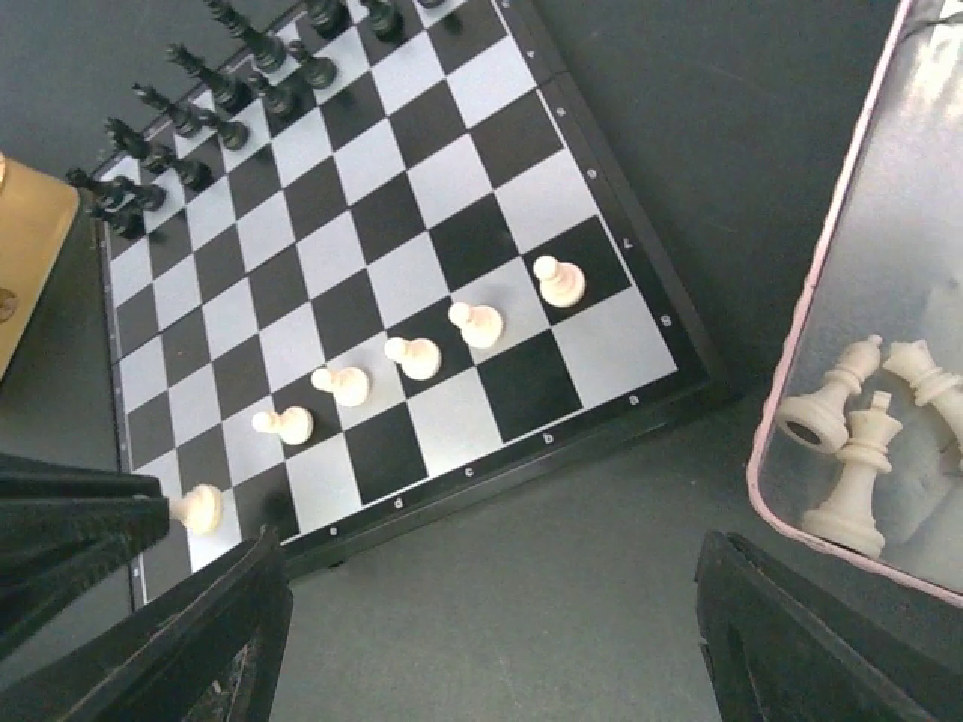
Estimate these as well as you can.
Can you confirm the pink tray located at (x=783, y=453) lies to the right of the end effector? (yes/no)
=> Yes.
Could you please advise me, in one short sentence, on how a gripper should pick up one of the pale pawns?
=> Close the fingers gently around the pawn and lift it straight up, so that its neighbours aren't knocked over.
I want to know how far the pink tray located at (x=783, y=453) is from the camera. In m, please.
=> Looks like 0.182 m.
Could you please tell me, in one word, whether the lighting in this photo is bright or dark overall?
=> Bright
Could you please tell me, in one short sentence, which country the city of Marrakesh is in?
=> Marrakesh is in Morocco.
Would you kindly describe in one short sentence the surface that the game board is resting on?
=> It is resting on a plain, dark grey surface.
